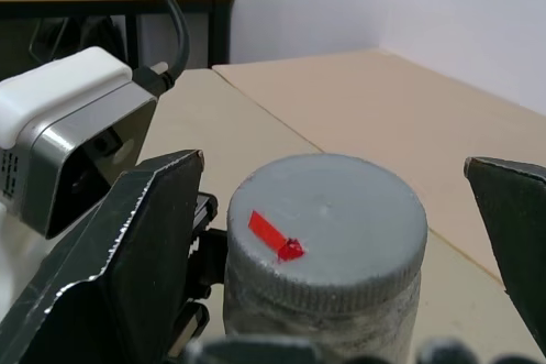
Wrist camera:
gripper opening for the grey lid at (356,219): 4.5 cm
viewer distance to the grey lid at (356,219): 9.6 cm
